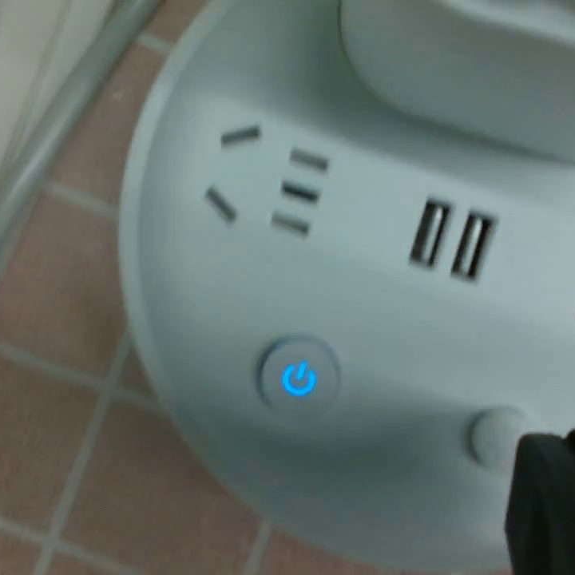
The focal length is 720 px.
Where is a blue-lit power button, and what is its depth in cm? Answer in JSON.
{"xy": [301, 382], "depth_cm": 14.4}
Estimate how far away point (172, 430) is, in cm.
17.7
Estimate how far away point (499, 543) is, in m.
0.150
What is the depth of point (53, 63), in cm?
16.7
